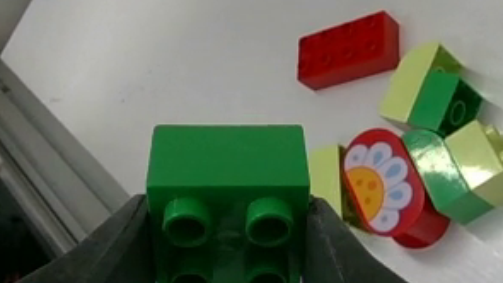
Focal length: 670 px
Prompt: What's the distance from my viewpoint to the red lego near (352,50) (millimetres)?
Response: 403 mm

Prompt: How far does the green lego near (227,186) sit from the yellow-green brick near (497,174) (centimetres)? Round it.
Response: 22 cm

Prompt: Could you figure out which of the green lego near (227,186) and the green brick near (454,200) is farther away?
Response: the green brick

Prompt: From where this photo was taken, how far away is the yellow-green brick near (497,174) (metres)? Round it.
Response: 0.31 m

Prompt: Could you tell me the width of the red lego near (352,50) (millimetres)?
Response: 34 mm

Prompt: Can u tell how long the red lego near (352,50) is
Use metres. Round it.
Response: 0.07 m

